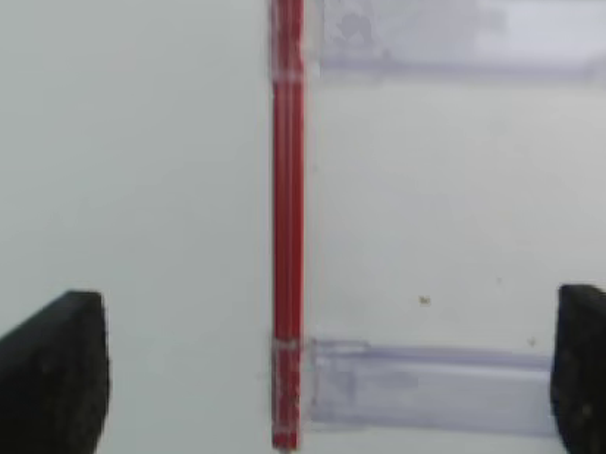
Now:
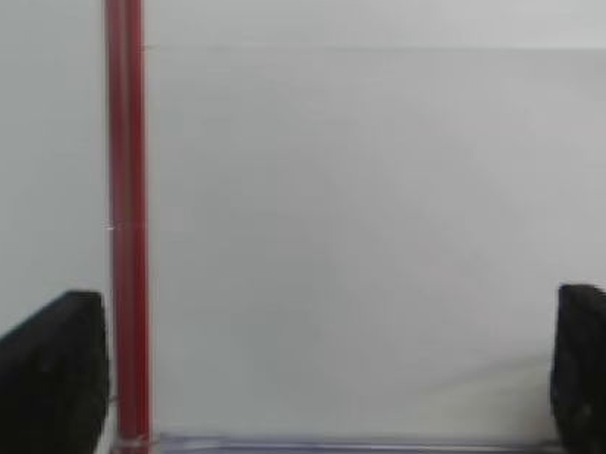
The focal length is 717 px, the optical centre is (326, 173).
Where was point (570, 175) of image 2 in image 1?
out of view
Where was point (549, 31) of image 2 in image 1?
out of view
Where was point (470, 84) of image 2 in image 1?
out of view
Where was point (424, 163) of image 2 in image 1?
out of view
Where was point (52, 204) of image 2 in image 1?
out of view
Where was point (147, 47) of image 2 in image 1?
out of view
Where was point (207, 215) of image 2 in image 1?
out of view
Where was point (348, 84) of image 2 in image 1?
out of view
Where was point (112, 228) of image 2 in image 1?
out of view
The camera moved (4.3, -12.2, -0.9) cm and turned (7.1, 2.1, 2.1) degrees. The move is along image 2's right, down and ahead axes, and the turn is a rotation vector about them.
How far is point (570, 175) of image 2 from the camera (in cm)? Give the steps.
In image 1: out of view, so can't triangulate
Depth by eye ≈ 21.8 cm
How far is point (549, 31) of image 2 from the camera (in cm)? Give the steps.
In image 1: out of view, so can't triangulate
Depth by eye ≈ 20.8 cm
